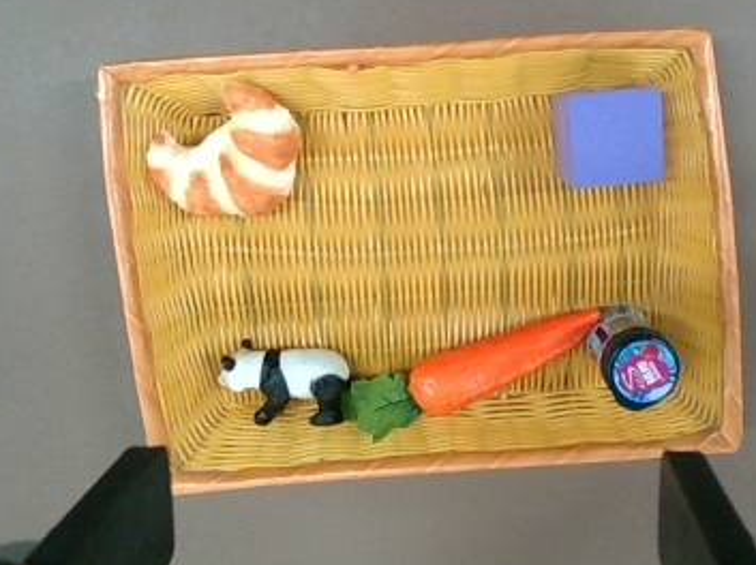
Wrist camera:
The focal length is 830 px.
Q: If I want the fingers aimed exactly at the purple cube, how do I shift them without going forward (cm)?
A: Right 10.3 cm and up 6.4 cm
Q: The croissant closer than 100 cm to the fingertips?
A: Yep
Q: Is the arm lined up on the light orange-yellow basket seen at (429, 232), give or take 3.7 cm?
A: Yep
